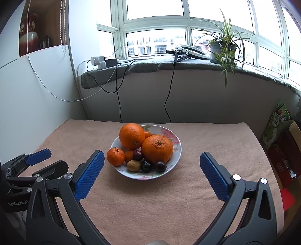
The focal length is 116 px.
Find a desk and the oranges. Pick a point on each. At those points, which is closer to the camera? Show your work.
Desk: pixel (207, 143), depth ≈ 30.5 cm
Oranges: pixel (132, 136), depth ≈ 25.9 cm
Depths: 25.9 < 30.5
Closer to the camera: oranges
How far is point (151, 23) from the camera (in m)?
0.866
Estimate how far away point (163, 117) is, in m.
0.544
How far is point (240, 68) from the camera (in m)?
0.377
